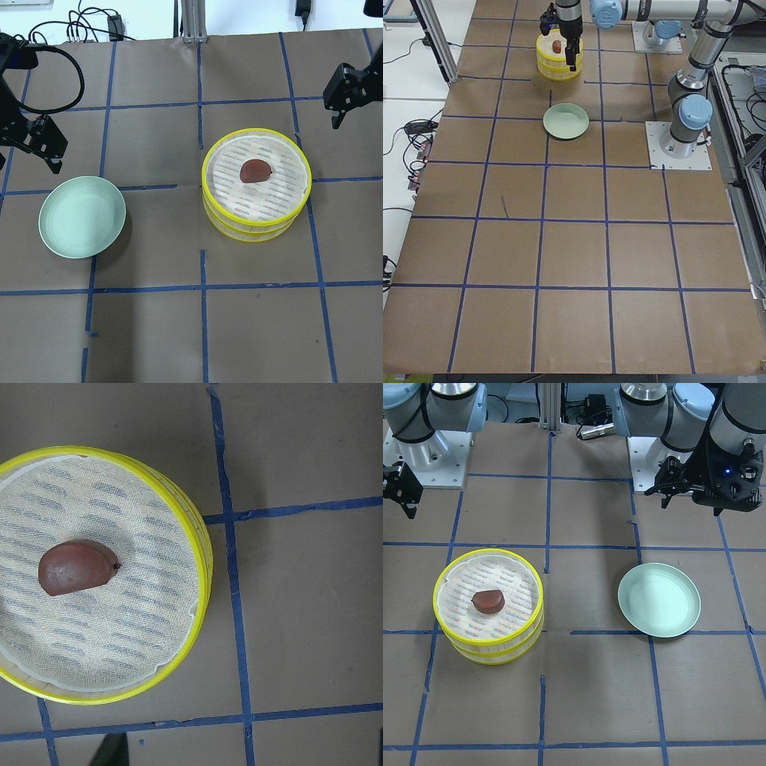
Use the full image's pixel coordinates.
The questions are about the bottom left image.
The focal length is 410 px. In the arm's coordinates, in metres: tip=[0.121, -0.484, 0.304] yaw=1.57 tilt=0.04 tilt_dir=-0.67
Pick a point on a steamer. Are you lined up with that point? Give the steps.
Steamer: at (200, 554)
Going straight down, the gripper lands at: (239, 601)
Error right in the picture ~ -0.033 m
Error up in the picture ~ 0.061 m
Picture right, in the arm's axes = (cos(yaw), sin(yaw)) = (cos(1.57), sin(1.57)) = (0.001, 1.000)
Picture up, in the arm's axes = (-sin(yaw), cos(yaw)) = (-1.000, 0.001)
Move = error right * picture right + error up * picture up = -0.033 * (0.001, 1.000) + 0.061 * (-1.000, 0.001) = (-0.061, -0.033) m
Target = tip + move = (0.121, -0.484) + (-0.061, -0.033) = (0.060, -0.517) m
Distance to move = sqrt((-0.061)**2 + (-0.033)**2) = 0.069 m
Lined up (within 0.02 m)? 0.069 >= 0.02, so no
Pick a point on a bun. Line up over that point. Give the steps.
Bun: at (76, 568)
Going straight down, the gripper lands at: (239, 601)
Error right in the picture ~ -0.139 m
Error up in the picture ~ 0.051 m
Picture right, in the arm's axes = (cos(yaw), sin(yaw)) = (cos(1.57), sin(1.57)) = (0.001, 1.000)
Picture up, in the arm's axes = (-sin(yaw), cos(yaw)) = (-1.000, 0.001)
Move = error right * picture right + error up * picture up = -0.139 * (0.001, 1.000) + 0.051 * (-1.000, 0.001) = (-0.051, -0.139) m
Target = tip + move = (0.121, -0.484) + (-0.051, -0.139) = (0.070, -0.623) m
Distance to move = sqrt((-0.051)**2 + (-0.139)**2) = 0.148 m
Lined up before the move (within 0.02 m)? 0.148 >= 0.02, so no
